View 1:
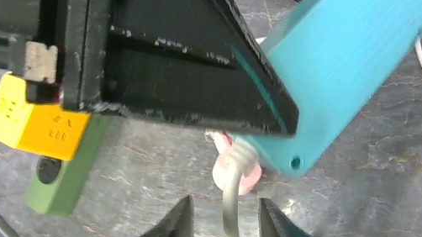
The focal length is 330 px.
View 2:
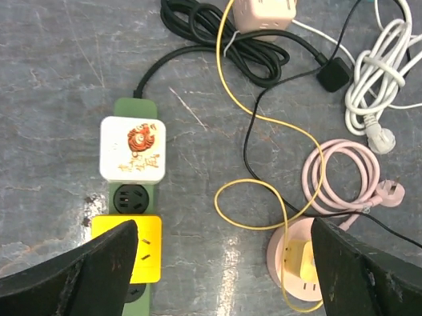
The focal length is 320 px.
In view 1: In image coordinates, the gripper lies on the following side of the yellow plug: right.
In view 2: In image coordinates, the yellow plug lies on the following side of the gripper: right.
